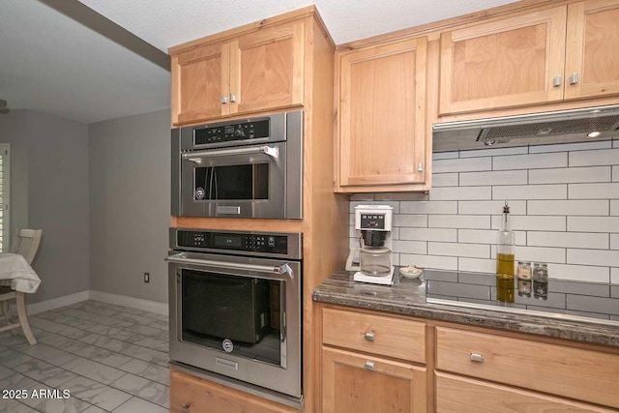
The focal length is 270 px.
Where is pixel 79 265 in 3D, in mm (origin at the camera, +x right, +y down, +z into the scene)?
(-3073, 789, 3627)

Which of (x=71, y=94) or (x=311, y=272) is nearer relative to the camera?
(x=311, y=272)

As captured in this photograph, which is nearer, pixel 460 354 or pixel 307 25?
pixel 460 354

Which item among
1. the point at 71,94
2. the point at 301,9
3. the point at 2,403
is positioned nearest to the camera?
the point at 301,9

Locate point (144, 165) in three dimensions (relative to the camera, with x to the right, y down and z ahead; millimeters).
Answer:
(-1990, -490, 3271)

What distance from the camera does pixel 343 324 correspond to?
1.24 m

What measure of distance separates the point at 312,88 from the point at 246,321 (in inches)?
46.0

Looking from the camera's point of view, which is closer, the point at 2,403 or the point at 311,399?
the point at 311,399

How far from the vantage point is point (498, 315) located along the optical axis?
1.02 metres

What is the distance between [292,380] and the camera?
4.12ft

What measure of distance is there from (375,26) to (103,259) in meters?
4.14

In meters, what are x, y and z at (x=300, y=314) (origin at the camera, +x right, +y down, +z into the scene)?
(-0.04, 0.50, 1.26)

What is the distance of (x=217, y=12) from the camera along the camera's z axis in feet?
4.25

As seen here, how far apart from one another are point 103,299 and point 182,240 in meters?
3.09

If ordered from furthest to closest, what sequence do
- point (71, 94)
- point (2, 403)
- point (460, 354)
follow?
point (71, 94)
point (2, 403)
point (460, 354)

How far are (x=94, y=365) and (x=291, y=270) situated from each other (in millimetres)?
2167

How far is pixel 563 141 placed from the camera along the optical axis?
4.73ft

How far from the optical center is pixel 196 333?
148 centimetres

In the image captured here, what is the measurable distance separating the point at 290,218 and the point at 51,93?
305 centimetres

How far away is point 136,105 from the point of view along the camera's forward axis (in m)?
3.05

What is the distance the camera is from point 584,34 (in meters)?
1.15

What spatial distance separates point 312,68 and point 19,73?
2629mm

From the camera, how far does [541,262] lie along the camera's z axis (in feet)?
4.91
